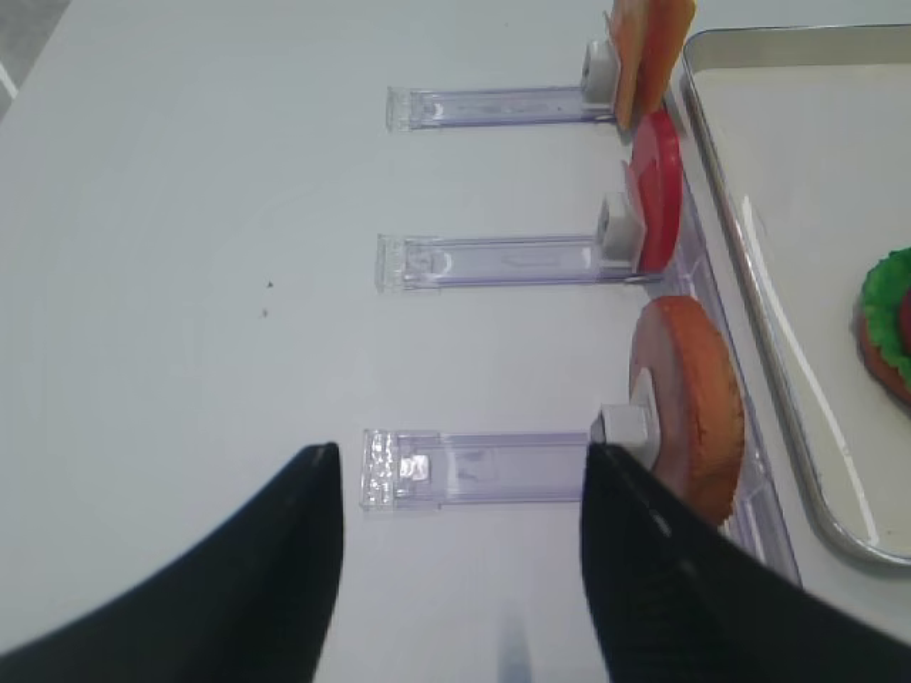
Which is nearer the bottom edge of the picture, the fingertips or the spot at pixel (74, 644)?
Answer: The spot at pixel (74, 644).
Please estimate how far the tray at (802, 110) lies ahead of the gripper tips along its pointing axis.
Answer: 380 mm.
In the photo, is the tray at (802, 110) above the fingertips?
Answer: Yes.
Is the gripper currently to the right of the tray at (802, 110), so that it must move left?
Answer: No.
